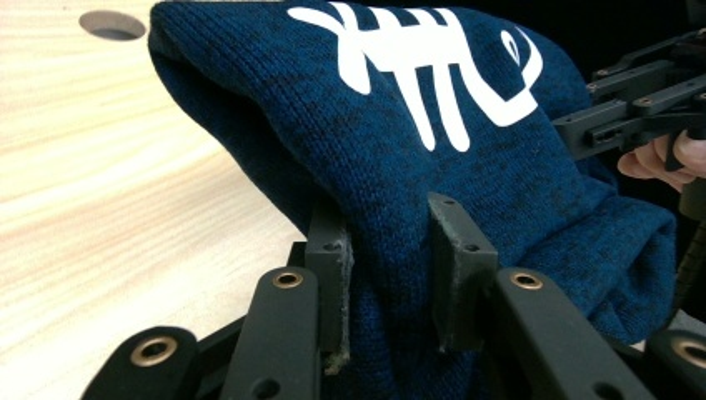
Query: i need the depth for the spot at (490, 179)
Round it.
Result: approx. 13 cm
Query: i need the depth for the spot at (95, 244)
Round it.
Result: approx. 20 cm
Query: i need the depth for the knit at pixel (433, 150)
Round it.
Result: approx. 12 cm
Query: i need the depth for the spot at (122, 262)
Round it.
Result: approx. 20 cm
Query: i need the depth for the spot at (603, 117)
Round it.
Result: approx. 18 cm
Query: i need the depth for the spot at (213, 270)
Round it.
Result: approx. 21 cm
